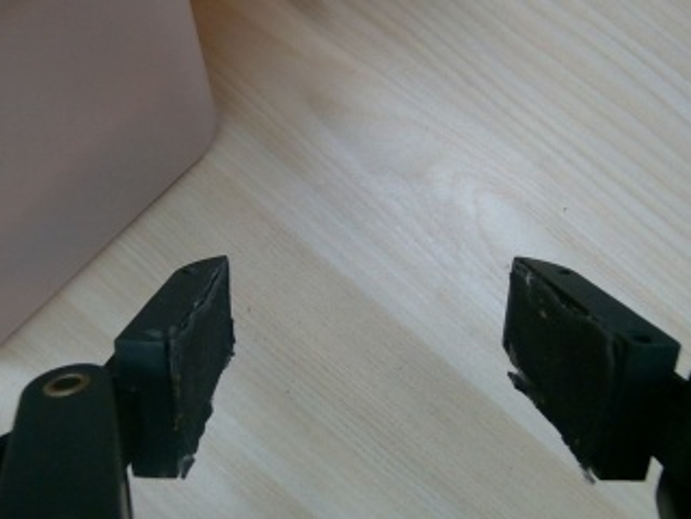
The surface at (359, 107) is more remote from the camera than the surface at (588, 347) by 14.0 centimetres.
In the comparison between the surface at (396, 403) and the surface at (42, 394), the closer to the camera is the surface at (42, 394).
Between the surface at (33, 48) and the surface at (551, 256), the one that lies farther from the camera is the surface at (551, 256).
A string stretched from the surface at (396, 403) to the surface at (197, 122) would measure 13.5 centimetres.
